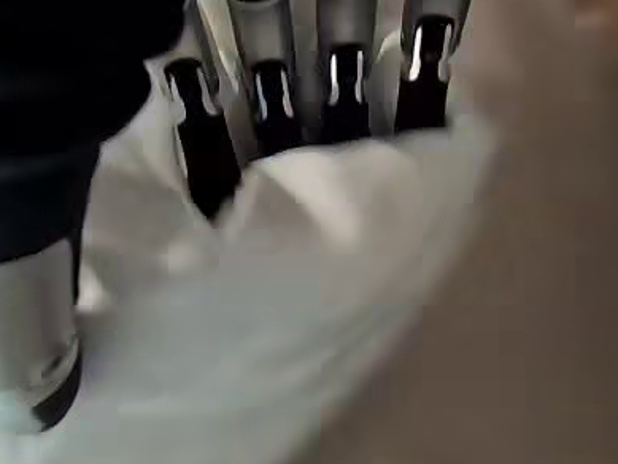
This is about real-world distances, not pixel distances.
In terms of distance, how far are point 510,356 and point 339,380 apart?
0.062m

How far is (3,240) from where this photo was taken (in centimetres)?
6.5

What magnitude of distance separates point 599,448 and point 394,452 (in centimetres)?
7.2

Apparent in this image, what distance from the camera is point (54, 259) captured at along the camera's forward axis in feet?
0.238

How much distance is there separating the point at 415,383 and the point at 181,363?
0.223 feet

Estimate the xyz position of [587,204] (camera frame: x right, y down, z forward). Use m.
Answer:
(0.098, -0.010, 0.180)

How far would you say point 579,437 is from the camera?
0.539ft

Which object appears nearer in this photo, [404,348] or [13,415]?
[13,415]

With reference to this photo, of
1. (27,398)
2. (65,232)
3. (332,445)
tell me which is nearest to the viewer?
(65,232)

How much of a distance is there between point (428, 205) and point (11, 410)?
102mm

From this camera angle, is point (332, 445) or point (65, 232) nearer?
point (65, 232)

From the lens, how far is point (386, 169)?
0.418 feet

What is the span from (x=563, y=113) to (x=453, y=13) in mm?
95

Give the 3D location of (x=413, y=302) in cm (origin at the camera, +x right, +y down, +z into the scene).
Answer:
(2.9, 1.9, 14.1)

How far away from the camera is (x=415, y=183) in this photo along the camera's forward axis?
0.128 meters

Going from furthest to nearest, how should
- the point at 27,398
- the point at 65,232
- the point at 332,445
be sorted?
1. the point at 332,445
2. the point at 27,398
3. the point at 65,232

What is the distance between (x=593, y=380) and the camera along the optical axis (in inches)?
6.65

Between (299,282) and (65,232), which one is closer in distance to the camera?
(65,232)

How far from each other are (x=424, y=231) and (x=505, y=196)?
52mm

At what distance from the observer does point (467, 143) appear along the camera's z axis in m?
0.132

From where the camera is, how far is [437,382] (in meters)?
0.151

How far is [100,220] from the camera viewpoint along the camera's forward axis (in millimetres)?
121

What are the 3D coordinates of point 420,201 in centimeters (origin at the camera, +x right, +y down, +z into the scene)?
(2.8, -0.8, 12.9)
